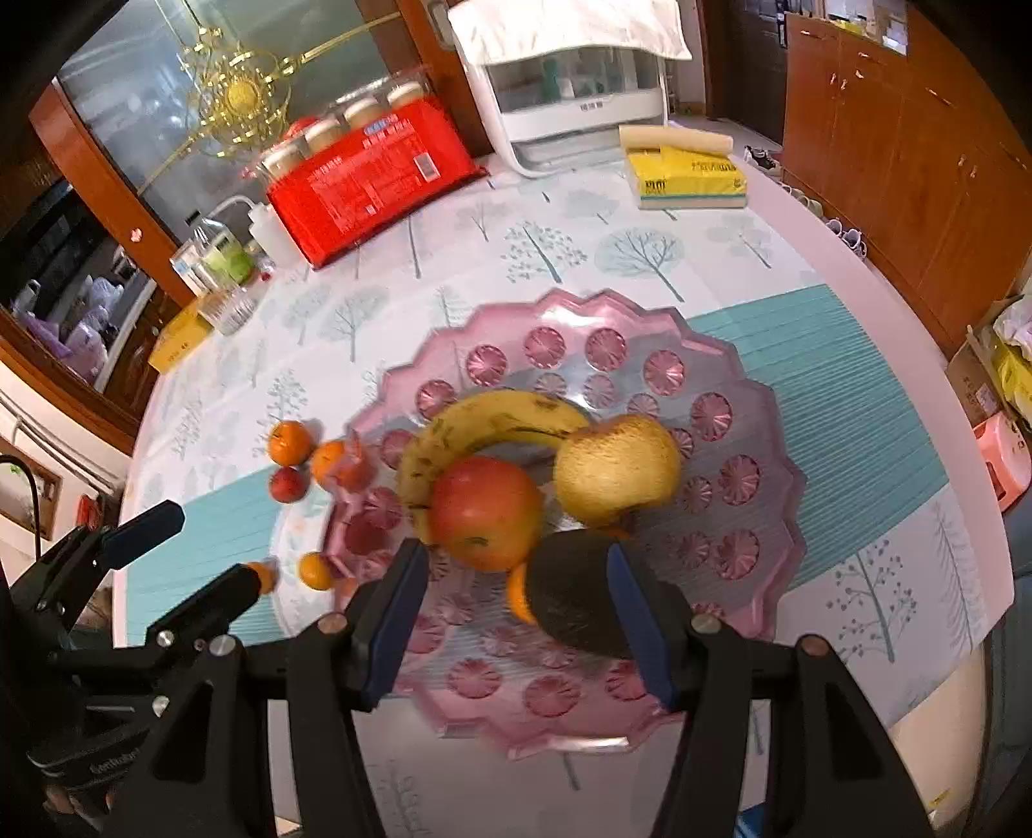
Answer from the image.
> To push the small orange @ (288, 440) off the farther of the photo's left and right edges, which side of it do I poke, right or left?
Left
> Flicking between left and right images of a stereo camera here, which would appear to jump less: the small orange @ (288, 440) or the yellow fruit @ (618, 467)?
The small orange
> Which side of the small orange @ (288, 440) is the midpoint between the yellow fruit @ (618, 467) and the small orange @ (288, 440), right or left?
Right
